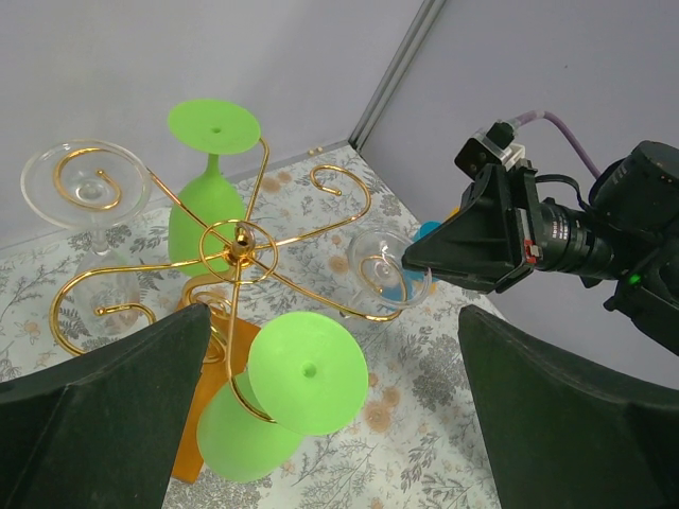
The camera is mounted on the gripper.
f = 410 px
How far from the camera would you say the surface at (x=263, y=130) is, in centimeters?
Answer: 73.5 cm
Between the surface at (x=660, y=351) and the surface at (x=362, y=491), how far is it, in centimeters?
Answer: 57.3 cm
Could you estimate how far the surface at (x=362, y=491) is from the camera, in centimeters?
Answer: 54.8 cm
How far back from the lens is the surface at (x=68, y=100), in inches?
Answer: 17.4 in
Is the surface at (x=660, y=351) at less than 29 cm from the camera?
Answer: no
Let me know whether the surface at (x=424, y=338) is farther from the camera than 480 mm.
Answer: yes
